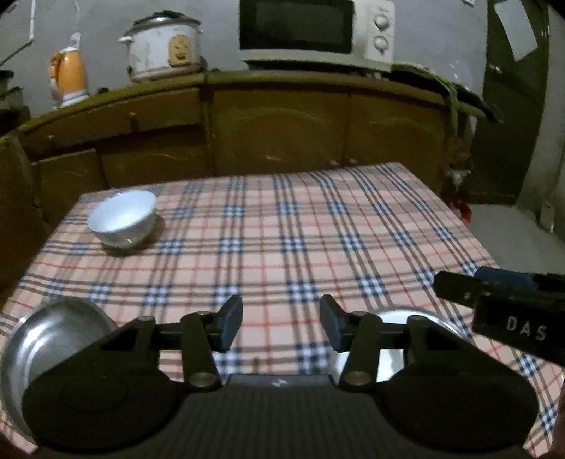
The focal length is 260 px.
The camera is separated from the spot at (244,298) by 0.34 m.
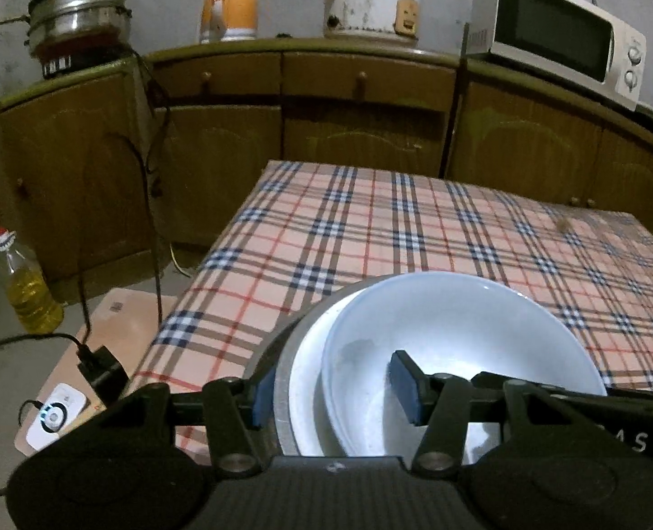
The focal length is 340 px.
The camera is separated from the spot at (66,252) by 0.79 m.
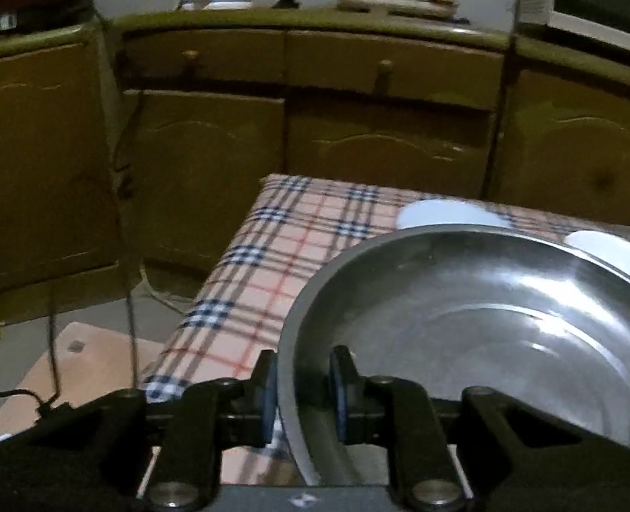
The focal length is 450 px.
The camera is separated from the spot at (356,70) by 0.71 m.
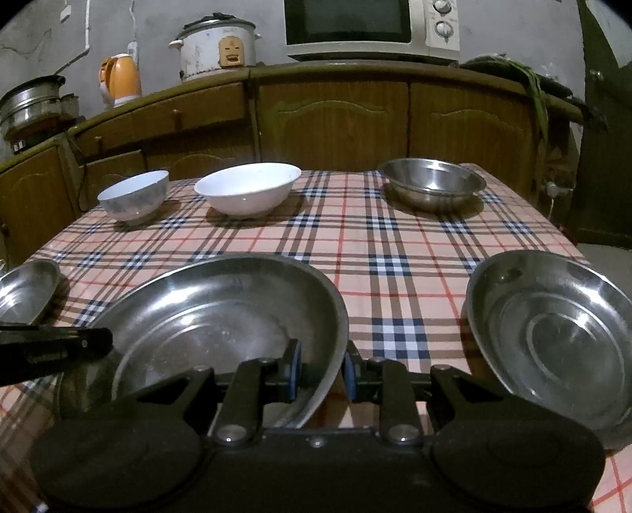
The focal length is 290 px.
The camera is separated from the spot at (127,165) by 0.76 m.
